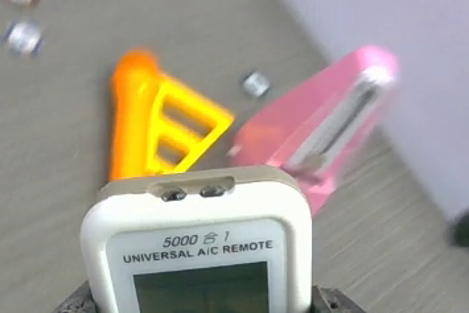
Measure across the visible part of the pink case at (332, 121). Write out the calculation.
Real size: about 9.1 cm
Endpoints: (286, 91), (363, 142)
Size in pixels = sqrt((363 - 286)^2 + (142 - 91)^2) = 92 px
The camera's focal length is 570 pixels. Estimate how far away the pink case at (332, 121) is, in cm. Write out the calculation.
Depth = focal length * real size / size in pixels = 570 * 9.1 / 92 = 56.4 cm
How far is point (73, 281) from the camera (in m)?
0.49
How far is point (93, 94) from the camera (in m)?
0.59
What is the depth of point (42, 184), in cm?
51.7
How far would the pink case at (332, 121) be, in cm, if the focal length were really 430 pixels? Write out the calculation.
Depth = focal length * real size / size in pixels = 430 * 9.1 / 92 = 42.5 cm
